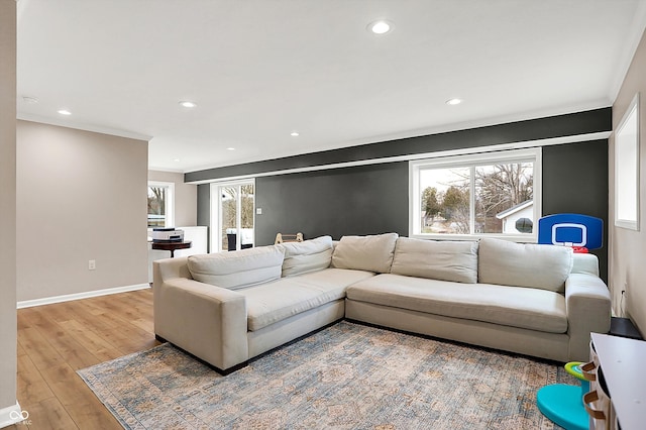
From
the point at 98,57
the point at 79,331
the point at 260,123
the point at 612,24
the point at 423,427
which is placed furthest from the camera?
the point at 260,123

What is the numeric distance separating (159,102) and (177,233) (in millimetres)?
2604

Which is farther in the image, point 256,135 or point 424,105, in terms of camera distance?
point 256,135

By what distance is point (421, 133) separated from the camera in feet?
15.5

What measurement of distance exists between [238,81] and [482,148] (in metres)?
3.12

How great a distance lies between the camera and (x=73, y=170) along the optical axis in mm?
4371

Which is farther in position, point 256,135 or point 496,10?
point 256,135

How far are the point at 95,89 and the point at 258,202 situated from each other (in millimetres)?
4333

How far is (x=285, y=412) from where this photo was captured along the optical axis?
6.19ft

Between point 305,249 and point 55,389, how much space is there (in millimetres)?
2445

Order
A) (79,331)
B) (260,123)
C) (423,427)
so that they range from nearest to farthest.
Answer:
(423,427)
(79,331)
(260,123)

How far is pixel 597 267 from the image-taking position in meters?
3.15

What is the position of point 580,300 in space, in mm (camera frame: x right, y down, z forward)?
(1816, 601, 2375)

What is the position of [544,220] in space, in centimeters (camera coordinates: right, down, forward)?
(250, 6, 380)

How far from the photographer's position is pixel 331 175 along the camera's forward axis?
609 cm

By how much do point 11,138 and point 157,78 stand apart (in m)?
1.37

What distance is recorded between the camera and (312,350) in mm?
2736

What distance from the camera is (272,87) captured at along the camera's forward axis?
123 inches

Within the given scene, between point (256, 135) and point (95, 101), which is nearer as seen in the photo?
point (95, 101)

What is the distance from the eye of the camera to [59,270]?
4.27 m

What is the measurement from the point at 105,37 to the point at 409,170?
158 inches

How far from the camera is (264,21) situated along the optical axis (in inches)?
81.4

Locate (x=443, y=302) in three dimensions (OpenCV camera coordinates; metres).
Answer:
(1.02, 0.74, 2.85)
